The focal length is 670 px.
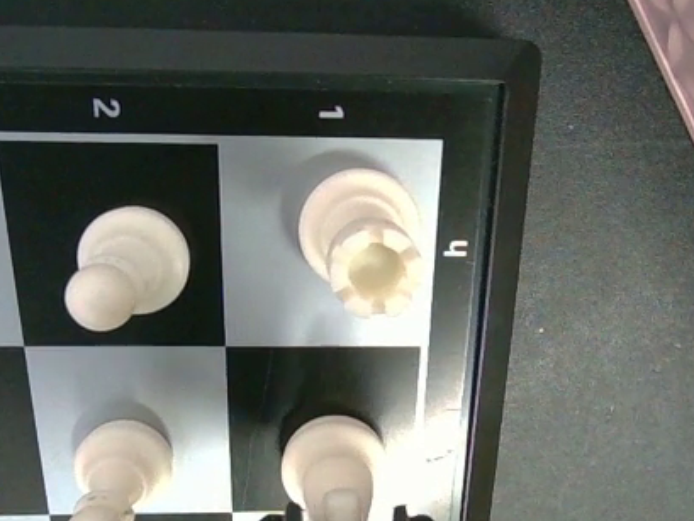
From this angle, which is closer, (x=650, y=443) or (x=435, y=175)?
(x=435, y=175)

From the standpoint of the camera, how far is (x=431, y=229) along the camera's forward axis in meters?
0.103

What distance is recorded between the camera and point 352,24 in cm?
10.9

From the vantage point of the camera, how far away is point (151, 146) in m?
0.097

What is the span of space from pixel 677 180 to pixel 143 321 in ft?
0.312

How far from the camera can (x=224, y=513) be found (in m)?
0.113

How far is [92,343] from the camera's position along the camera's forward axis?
104mm

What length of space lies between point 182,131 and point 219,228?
0.048 ft

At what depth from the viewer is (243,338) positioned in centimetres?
10.5

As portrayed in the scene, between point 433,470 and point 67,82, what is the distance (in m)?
0.084

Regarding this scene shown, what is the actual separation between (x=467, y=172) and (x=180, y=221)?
0.043m

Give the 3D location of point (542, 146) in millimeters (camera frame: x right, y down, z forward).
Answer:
(34, -19, 117)

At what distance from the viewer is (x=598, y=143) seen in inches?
4.61

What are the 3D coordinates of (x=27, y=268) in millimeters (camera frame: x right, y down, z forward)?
(-48, 1, 100)

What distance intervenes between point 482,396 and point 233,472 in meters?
0.044

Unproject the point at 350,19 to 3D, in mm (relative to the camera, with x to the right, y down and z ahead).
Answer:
(1, -38, 109)

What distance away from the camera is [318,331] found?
0.347 feet

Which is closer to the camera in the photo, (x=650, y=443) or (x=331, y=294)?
(x=331, y=294)

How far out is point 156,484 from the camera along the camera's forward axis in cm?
10.6

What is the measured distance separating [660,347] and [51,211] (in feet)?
0.366

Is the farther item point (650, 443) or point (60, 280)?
point (650, 443)
